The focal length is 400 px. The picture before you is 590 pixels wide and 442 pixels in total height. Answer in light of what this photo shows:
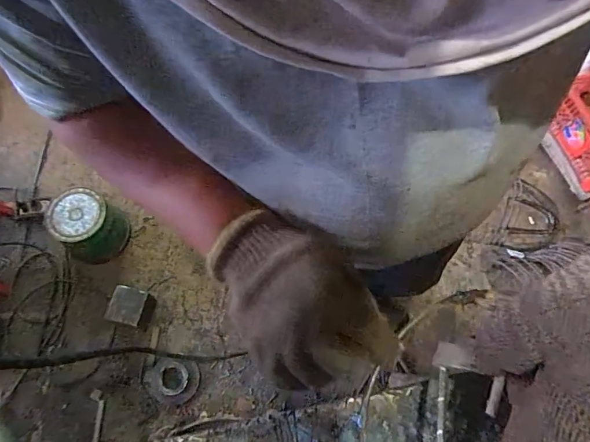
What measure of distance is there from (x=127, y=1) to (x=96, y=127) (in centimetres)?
12.0

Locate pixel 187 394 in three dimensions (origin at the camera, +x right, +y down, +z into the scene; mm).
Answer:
(-297, 477, 1078)

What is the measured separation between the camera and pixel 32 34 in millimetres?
234

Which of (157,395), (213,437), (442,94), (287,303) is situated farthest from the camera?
(157,395)

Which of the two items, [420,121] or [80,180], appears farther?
[80,180]

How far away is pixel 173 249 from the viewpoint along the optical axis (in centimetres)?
125.9

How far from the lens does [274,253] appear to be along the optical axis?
0.949 ft

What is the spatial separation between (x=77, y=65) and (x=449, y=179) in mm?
264

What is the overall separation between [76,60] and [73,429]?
107.5cm

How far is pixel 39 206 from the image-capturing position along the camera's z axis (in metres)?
1.256

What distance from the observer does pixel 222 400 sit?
1080mm

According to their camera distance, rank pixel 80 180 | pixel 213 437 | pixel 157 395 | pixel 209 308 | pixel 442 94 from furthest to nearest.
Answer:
pixel 80 180 > pixel 209 308 > pixel 157 395 > pixel 213 437 > pixel 442 94

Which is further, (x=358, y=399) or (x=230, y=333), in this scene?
(x=230, y=333)

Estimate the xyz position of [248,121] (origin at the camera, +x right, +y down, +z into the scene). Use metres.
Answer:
(-0.030, -0.064, 0.254)

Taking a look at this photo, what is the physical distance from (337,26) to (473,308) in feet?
0.743

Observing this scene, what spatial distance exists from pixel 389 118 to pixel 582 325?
0.144 metres

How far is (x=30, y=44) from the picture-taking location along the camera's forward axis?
0.243m

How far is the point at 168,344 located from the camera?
1.138 m

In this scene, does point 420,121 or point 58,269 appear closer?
point 420,121

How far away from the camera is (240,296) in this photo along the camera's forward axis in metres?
0.292

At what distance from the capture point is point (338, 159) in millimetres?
267

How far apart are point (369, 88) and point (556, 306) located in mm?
148

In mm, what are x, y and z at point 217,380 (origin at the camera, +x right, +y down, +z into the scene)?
(-217, 446, 1105)
